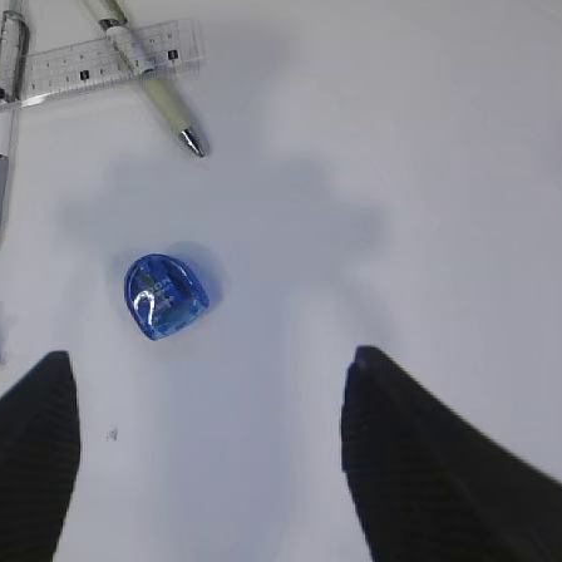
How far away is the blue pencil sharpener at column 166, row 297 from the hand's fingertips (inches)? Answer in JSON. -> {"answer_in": 7.3}
